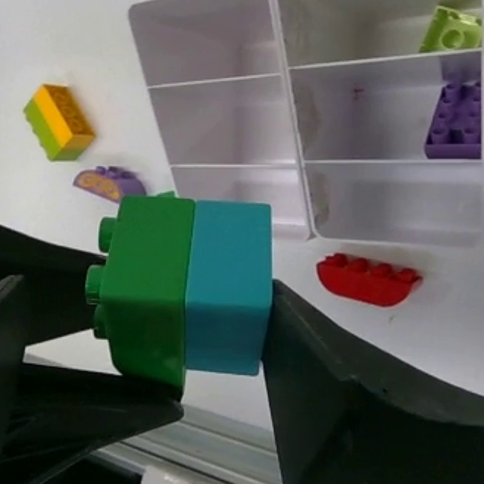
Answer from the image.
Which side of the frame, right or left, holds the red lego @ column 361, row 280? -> Right.
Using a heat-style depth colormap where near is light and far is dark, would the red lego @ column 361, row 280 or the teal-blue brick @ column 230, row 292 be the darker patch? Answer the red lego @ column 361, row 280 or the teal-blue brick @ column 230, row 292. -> The red lego.
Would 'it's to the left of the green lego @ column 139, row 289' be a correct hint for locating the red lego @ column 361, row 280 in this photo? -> No.
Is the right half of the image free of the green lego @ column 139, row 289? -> Yes.
